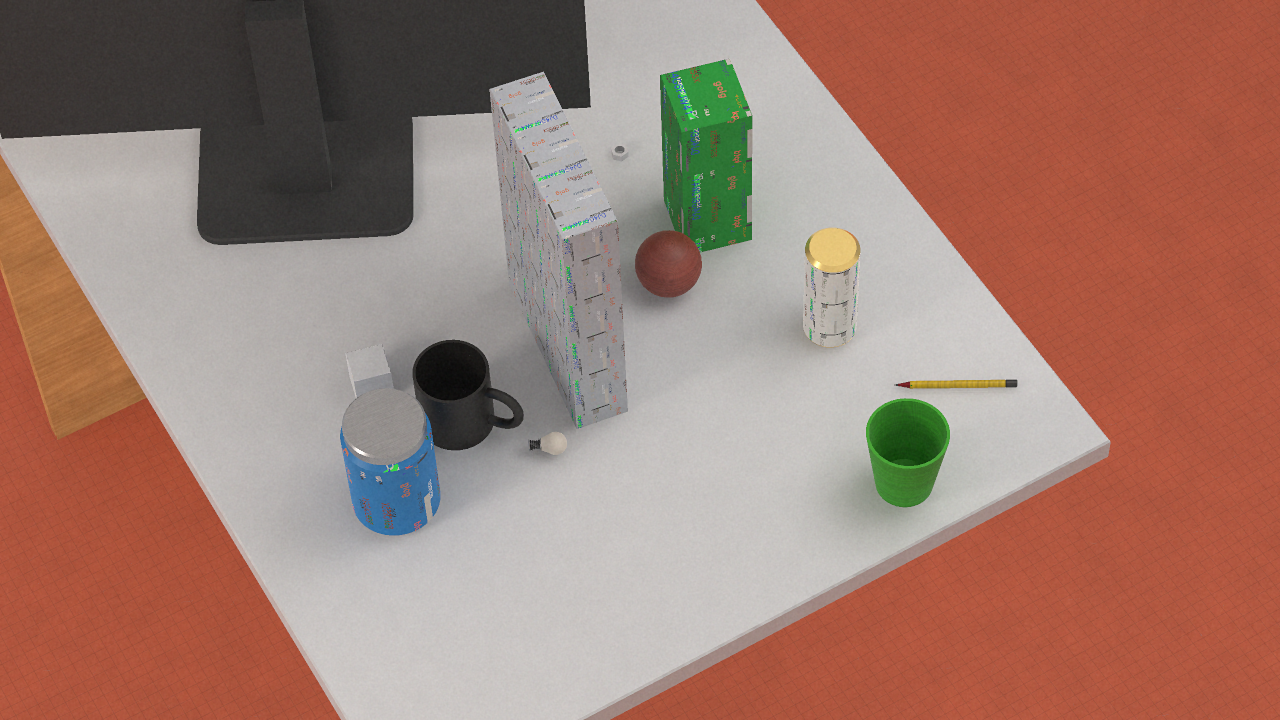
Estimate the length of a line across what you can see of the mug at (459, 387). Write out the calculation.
Actual size ~ 10.4 cm
Opposite edges: (439, 342), (483, 439)
Size in the image = sqrt((483 - 439)**2 + (439 - 342)**2) = 107 px
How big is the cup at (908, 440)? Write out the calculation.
Actual size ~ 10.3 cm
Opposite edges: (908, 398), (908, 506)
Size in the image = 506 - 398 = 108 px
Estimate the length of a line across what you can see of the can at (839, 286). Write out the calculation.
Actual size ~ 5.2 cm
Opposite edges: (804, 285), (858, 288)
Size in the image = sqrt((858 - 804)**2 + (288 - 285)**2) = 54 px
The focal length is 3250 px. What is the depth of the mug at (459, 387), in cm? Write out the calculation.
Distance from the camera = focal length * actual size / size in the image = 3250 * 10.4 / 107 = 315.9 cm
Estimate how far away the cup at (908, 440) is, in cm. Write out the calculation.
Distance from the camera = focal length * actual size / size in the image = 3250 * 10.3 / 108 = 310.0 cm
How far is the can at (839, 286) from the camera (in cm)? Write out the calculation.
Distance from the camera = focal length * actual size / size in the image = 3250 * 5.2 / 54 = 313.0 cm
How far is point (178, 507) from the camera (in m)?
3.983
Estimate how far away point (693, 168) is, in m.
3.151
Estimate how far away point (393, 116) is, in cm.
325.8
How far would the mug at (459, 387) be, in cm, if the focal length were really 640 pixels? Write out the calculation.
Distance from the camera = focal length * actual size / size in the image = 640 * 10.4 / 107 = 62.2 cm
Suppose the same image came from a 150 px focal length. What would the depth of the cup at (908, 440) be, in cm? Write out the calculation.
Distance from the camera = focal length * actual size / size in the image = 150 * 10.3 / 108 = 14.3 cm
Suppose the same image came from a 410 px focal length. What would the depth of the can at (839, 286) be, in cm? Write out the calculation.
Distance from the camera = focal length * actual size / size in the image = 410 * 5.2 / 54 = 39.5 cm
